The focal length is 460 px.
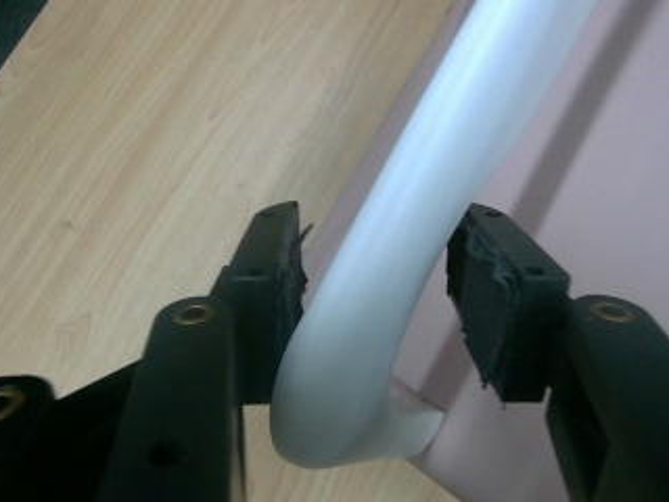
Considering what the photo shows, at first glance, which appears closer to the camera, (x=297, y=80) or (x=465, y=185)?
(x=465, y=185)

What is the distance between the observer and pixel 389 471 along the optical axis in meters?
0.302

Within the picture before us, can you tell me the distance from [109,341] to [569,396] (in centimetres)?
33.3

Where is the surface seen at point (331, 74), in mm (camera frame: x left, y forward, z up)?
(2, 352, 137)

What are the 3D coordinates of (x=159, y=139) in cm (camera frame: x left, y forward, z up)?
(13.6, 35.6, 8.7)

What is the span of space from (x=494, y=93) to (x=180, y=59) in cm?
34.2

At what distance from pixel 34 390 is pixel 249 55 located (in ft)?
1.137

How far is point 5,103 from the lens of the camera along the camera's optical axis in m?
0.375

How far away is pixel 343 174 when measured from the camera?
33.8 cm

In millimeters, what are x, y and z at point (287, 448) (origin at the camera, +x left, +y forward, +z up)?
(9, 92, -40)

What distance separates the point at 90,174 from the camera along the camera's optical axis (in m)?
0.357

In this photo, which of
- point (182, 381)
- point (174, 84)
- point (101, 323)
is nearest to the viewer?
point (182, 381)

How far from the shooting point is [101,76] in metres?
0.371

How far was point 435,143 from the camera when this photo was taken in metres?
0.088

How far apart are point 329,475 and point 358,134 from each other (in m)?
0.243

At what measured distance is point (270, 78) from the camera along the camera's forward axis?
14.04 inches

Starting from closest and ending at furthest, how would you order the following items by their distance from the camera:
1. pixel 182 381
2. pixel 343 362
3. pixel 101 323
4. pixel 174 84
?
pixel 182 381, pixel 343 362, pixel 101 323, pixel 174 84

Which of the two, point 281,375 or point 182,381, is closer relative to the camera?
point 182,381

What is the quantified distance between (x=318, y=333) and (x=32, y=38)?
0.431m

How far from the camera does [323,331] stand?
88 mm

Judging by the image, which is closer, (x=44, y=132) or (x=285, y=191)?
(x=285, y=191)

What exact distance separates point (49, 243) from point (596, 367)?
385 millimetres

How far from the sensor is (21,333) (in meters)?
0.342
